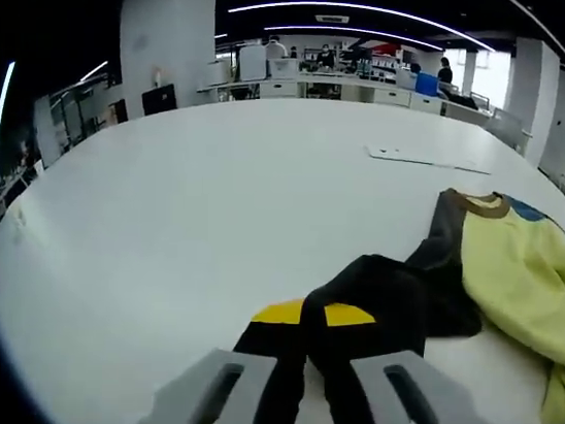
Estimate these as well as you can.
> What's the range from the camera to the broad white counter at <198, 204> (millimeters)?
273 mm.
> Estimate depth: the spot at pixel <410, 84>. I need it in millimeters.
1905 mm.
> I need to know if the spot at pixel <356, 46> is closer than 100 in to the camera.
No.
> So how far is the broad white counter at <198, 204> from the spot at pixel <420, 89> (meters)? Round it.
2.56 m.
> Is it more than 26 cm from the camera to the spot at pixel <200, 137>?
Yes.
